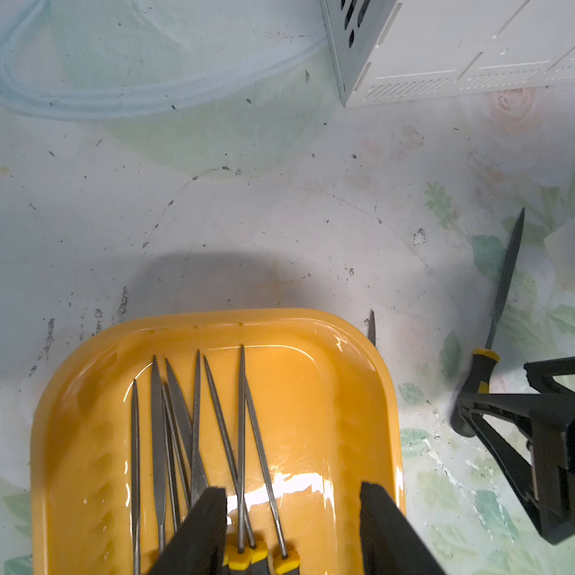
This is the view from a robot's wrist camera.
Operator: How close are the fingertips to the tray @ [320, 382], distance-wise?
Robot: Around 128 mm, I'd say.
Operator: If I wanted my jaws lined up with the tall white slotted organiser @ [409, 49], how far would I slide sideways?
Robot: For the tall white slotted organiser: 71 mm right.
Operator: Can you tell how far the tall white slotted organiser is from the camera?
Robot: Around 195 mm.
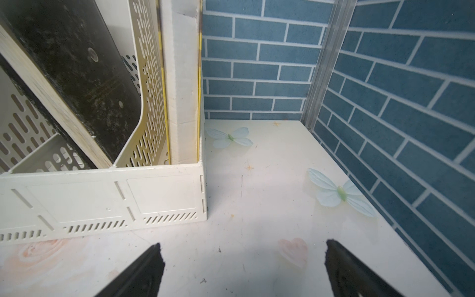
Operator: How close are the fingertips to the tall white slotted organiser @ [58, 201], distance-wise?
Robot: Around 205 mm, I'd say.
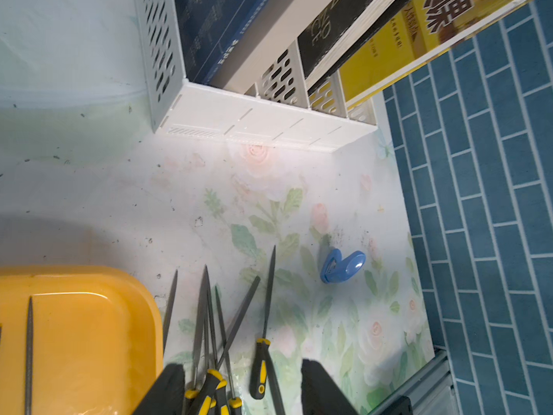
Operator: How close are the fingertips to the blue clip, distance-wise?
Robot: Around 338 mm, I'd say.
